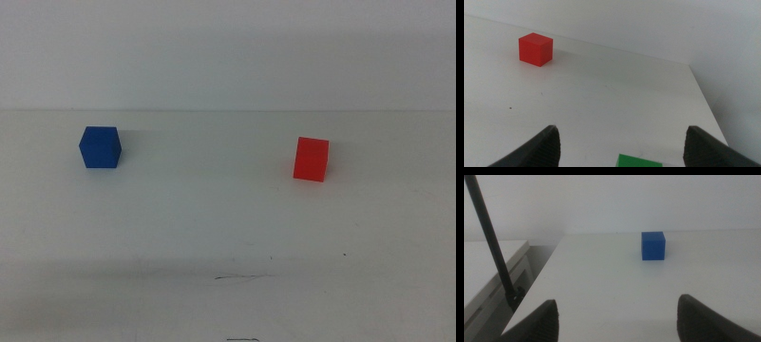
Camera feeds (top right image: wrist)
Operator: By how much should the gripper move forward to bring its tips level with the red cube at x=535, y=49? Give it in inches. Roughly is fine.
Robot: ~13 in
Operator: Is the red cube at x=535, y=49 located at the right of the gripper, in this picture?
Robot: no
